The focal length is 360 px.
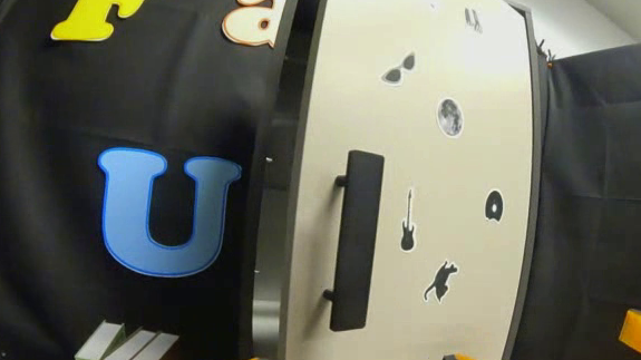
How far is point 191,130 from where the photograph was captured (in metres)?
0.803

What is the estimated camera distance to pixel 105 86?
2.346ft

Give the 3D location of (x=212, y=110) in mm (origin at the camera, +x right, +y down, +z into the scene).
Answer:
(-264, -190, 823)

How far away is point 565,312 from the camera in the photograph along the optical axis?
38.78 inches

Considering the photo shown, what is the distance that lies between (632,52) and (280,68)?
1.309 m

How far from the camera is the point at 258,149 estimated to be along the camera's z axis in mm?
395

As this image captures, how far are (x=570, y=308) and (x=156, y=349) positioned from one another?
1.290 m

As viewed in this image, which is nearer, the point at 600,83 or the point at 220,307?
the point at 220,307

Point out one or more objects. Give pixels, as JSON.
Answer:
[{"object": "vertical black bar handle", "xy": [356, 240]}]

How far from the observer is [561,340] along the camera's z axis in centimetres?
96.1

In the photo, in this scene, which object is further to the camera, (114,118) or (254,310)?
(114,118)

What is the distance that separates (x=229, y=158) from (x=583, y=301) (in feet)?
4.149

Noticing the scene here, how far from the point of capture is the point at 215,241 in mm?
814

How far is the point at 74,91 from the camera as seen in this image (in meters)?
0.682

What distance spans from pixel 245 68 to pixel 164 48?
0.221 metres

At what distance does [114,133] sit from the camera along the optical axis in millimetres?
728

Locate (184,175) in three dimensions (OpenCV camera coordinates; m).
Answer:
(-0.320, -0.014, 0.794)
